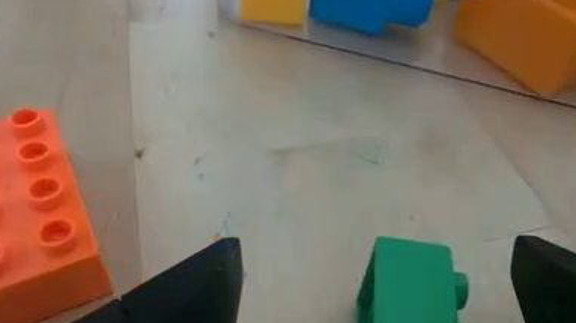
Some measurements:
**Question:** Should the gripper head left in the camera's view if it wants to get sideways closer to the orange brick @ (12, 224)? Return JSON.
**Answer:** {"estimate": "yes"}

**Question:** Panning which way, left or right, would bring the orange brick @ (12, 224) through the centre of the view before it exits? Return JSON.
**Answer:** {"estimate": "left"}

